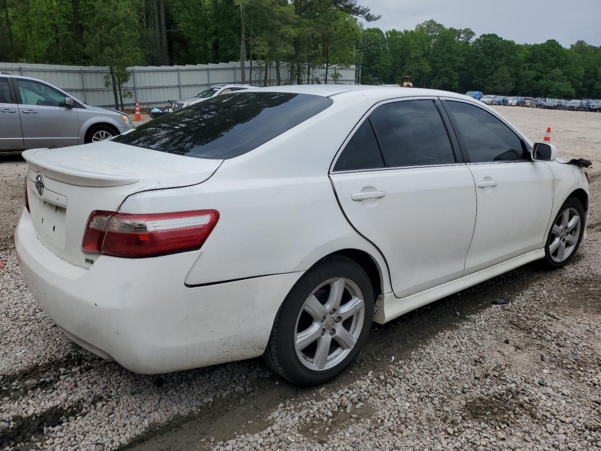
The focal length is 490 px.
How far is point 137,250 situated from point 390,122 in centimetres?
177

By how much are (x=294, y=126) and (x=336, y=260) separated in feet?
2.45

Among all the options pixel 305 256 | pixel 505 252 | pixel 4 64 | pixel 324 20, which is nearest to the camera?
pixel 305 256

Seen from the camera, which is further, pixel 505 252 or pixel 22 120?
pixel 22 120

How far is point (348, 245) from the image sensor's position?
2.56 meters

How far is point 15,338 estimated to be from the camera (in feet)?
10.2

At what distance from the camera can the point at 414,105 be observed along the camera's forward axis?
3.25m

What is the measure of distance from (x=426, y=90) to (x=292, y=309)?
1.97 meters

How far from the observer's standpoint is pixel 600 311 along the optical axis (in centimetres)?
378

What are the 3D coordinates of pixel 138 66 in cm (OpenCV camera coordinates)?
(-1022, -1006, 3077)

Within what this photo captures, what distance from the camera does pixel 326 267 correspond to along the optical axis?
2.50m

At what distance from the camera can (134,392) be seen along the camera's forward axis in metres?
2.62

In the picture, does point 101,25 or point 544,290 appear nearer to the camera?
point 544,290

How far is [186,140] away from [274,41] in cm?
3194

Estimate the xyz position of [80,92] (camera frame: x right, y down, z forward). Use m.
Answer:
(-12.06, -7.31, 26.74)

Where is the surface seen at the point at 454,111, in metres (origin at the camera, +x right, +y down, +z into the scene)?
(1.10, -0.82, 3.49)

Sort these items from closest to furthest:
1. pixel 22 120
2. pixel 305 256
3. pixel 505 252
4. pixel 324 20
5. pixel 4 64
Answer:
pixel 305 256, pixel 505 252, pixel 22 120, pixel 4 64, pixel 324 20

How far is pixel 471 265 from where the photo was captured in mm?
3456

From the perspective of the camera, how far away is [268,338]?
7.78ft

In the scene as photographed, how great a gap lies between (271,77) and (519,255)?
126 feet

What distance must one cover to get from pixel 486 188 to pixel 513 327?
103cm

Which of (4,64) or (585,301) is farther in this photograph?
(4,64)

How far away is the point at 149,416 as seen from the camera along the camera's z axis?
2.43m
